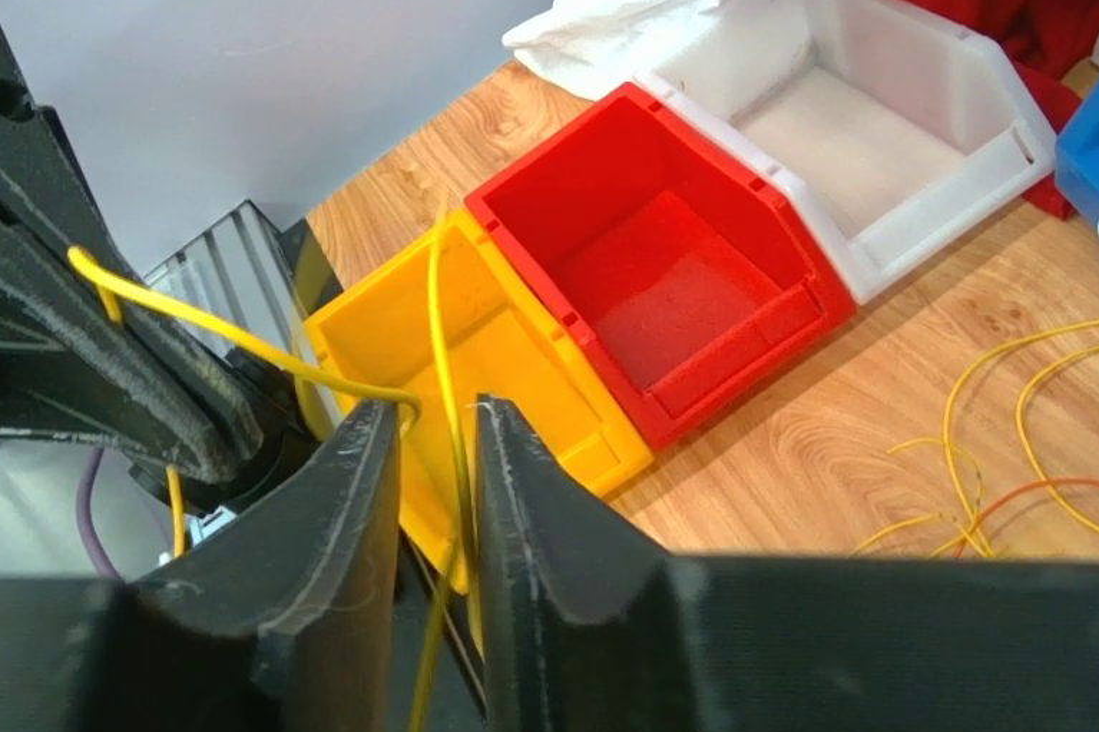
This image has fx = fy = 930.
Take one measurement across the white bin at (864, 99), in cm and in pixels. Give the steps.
True size ≈ 12.1 cm
Opposite edges: (779, 188), (948, 20)
Apparent size = sqrt((948 - 779)^2 + (188 - 20)^2) = 238 px
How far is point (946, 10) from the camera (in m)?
0.45
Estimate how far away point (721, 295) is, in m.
0.52
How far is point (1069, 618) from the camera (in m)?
0.03
